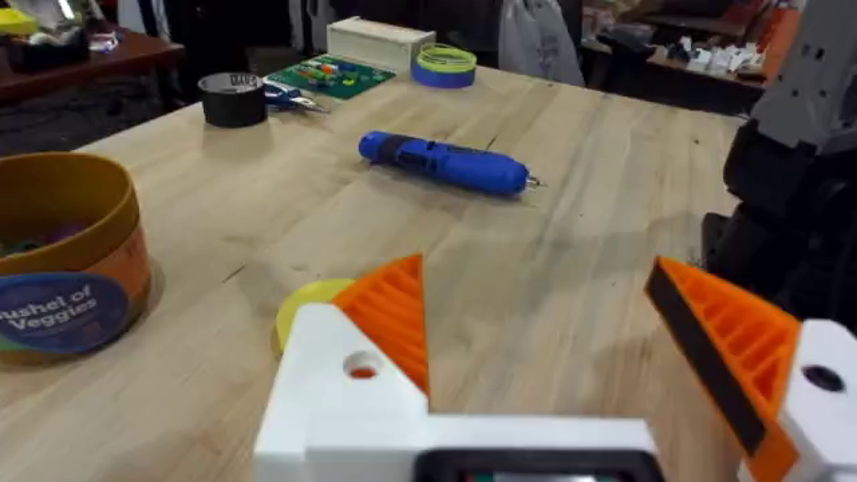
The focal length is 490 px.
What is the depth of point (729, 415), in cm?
16.5
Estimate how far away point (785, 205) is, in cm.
35.6
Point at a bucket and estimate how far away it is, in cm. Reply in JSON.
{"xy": [75, 276], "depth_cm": 30.1}
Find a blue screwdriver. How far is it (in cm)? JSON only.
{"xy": [486, 172], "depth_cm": 54.4}
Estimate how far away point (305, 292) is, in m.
0.39
